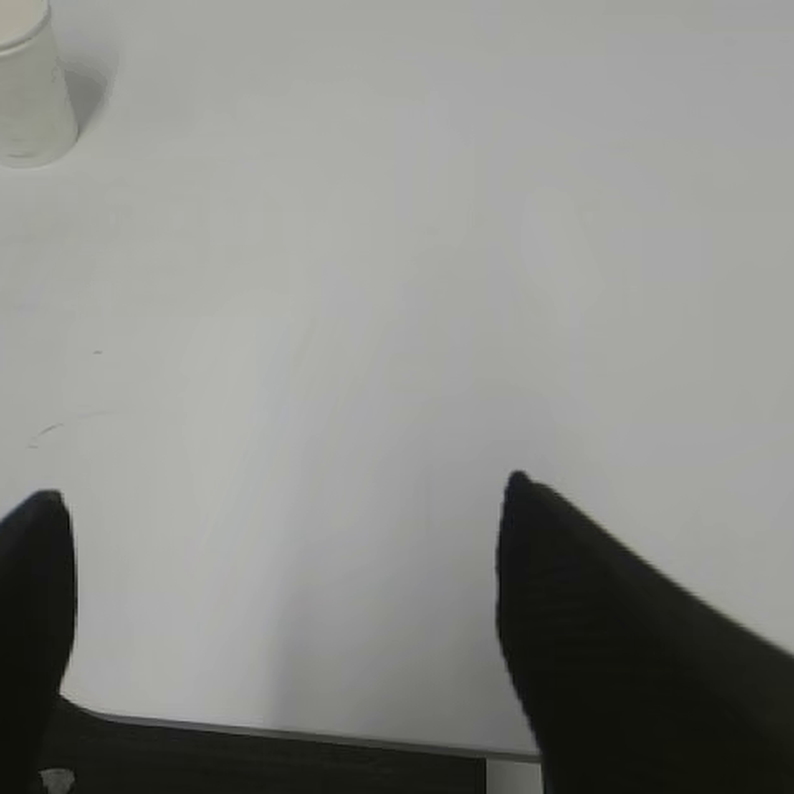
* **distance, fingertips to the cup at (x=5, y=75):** 14.5 in
